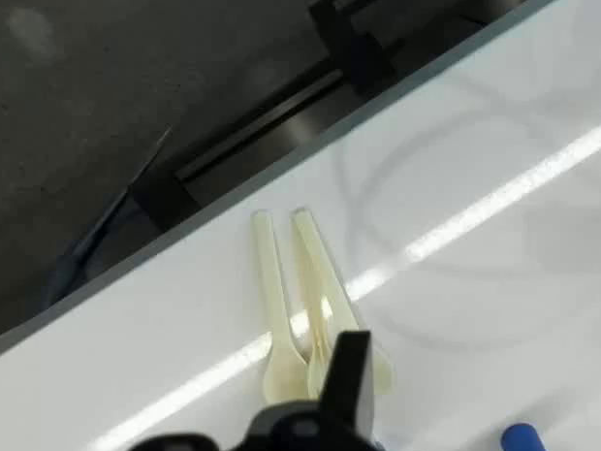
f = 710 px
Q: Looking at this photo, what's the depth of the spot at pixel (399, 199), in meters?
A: 0.455 m.
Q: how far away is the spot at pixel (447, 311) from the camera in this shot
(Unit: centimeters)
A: 48.3 cm.
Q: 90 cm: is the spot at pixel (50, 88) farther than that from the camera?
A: Yes.
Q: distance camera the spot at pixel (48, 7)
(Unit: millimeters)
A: 1250 mm.
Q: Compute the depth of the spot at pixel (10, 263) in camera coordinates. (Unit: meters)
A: 1.399 m.
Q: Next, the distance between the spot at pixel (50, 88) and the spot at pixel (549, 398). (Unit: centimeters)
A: 104.8 cm.
